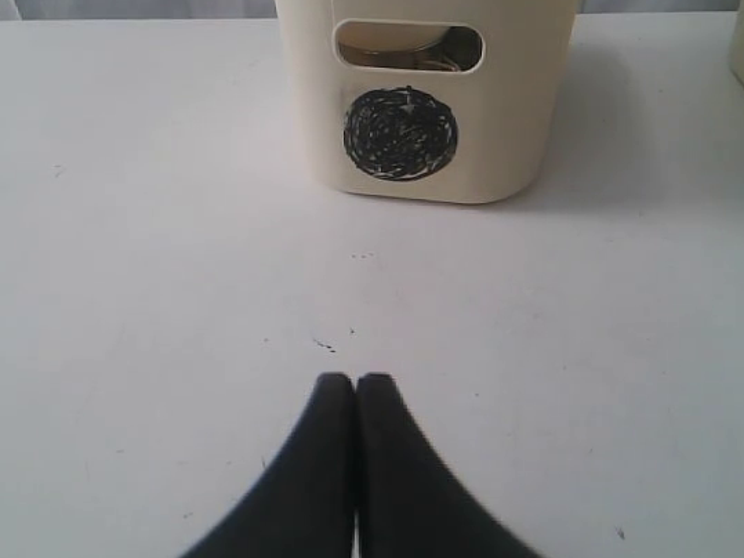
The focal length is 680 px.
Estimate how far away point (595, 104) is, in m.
0.521
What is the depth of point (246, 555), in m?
0.066
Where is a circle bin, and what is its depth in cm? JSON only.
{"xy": [453, 137], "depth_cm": 38.5}
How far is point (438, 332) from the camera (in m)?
0.339
